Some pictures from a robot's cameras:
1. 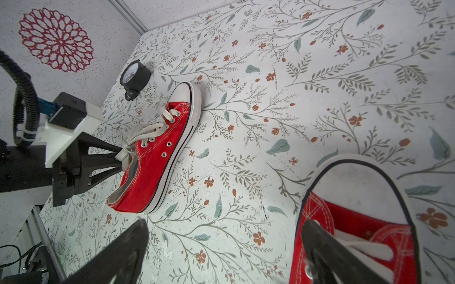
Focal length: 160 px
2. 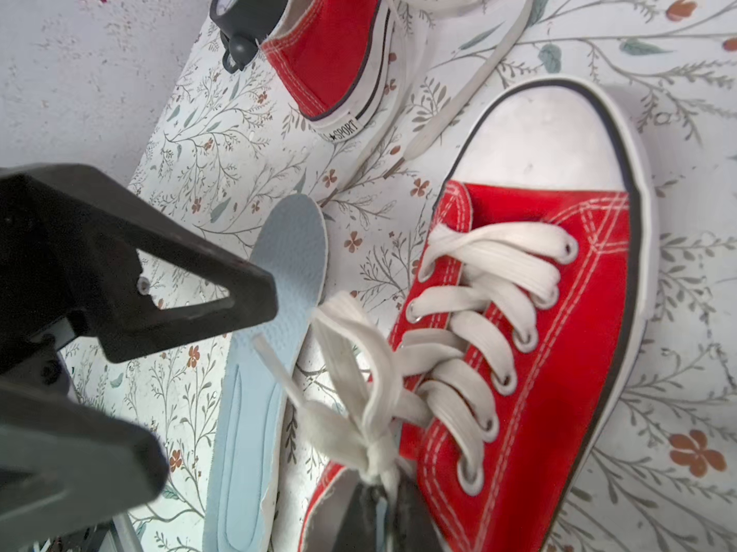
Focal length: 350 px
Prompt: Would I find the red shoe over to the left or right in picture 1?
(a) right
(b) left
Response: (b) left

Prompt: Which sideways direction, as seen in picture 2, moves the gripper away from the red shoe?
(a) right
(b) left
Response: (b) left

